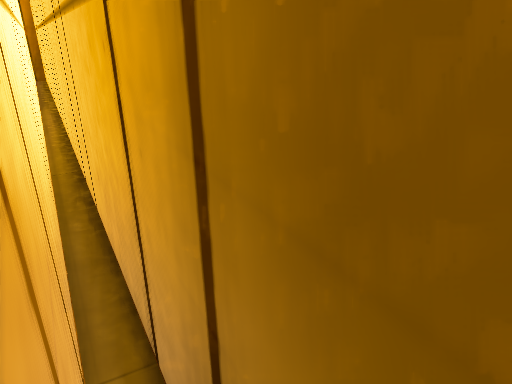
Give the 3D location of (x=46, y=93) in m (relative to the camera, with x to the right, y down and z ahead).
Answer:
(-2.062, -0.969, 3.921)

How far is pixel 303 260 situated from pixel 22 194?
10.52 inches

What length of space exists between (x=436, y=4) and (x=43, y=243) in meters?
0.460

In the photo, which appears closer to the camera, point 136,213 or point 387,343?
point 387,343

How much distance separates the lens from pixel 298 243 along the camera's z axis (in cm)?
18.1

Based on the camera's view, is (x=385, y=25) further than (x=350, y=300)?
No

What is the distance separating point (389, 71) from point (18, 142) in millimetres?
406

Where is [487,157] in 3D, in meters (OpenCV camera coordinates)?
(0.055, -0.008, 0.094)

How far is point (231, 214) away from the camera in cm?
24.8

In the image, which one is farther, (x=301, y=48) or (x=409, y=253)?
(x=301, y=48)

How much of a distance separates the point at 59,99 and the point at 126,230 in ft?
6.476

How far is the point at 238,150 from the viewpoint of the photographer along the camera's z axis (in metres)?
0.220

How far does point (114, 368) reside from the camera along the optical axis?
69.0 cm

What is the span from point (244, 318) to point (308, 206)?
0.127 meters

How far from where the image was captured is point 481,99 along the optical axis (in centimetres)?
9.3

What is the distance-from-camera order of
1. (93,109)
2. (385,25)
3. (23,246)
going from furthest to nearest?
(93,109) > (23,246) > (385,25)

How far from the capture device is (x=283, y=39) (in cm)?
16.0

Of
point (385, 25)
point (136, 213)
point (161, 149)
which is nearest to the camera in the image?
point (385, 25)

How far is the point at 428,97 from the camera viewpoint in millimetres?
105

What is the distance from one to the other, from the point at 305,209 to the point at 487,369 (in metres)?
0.086

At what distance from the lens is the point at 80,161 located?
165.0 centimetres

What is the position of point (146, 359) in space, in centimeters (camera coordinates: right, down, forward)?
(-19.4, 29.7, 70.8)

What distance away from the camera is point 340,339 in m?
0.165
